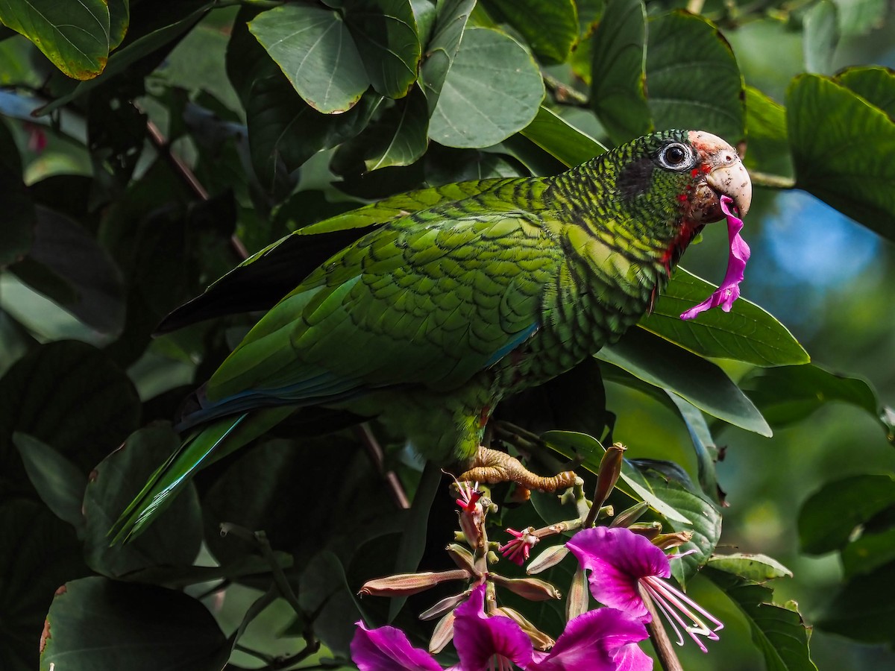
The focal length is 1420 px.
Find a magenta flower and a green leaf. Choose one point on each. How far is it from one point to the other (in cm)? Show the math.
Magenta flower: pixel (635, 573), depth ≈ 50.2 cm
Green leaf: pixel (685, 379), depth ≈ 63.2 cm
Gap across the image ≈ 7.6 cm
Depth gap = 63.2 - 50.2 = 13.0 cm
Distance = √(gap across the image² + depth gap²) = √(7.6² + 13.0²) = 15.1 cm
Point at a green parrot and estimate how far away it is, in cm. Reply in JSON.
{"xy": [450, 305], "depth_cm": 60.1}
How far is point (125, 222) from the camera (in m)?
0.771
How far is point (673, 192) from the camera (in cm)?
61.5
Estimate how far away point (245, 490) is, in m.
0.687
